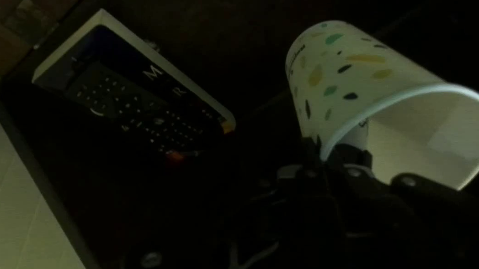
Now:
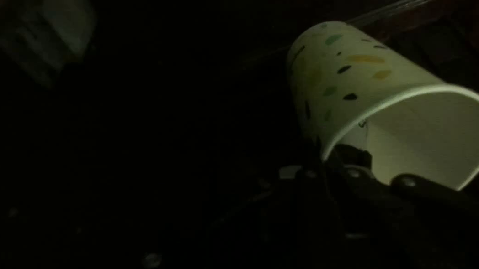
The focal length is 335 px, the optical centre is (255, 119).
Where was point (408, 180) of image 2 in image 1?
on the gripper
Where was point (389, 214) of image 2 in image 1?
on the gripper
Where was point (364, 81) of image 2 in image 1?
moved
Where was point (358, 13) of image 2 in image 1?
out of view
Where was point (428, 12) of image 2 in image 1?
out of view
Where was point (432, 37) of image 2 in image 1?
out of view
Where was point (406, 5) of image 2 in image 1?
out of view
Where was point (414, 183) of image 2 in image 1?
on the gripper
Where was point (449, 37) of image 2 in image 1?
out of view
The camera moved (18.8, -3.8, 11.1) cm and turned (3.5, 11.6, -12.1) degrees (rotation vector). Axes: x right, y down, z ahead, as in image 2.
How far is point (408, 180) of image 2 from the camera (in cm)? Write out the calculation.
Match in image 1: it moves with the camera, so can't triangulate
Depth ≈ 11.8 cm
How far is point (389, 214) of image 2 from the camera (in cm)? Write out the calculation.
Match in image 1: it moves with the camera, so can't triangulate
Depth ≈ 9.3 cm
